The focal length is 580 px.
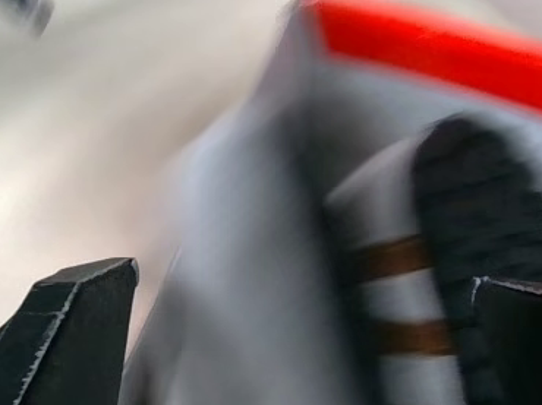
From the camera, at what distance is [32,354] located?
0.062 meters

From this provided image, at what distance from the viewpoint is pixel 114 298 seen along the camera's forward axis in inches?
3.47

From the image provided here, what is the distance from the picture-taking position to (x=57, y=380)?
6.3cm

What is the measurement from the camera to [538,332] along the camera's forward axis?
3.16 inches

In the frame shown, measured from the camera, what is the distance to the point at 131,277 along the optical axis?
0.102 meters

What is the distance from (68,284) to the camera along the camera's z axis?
75mm
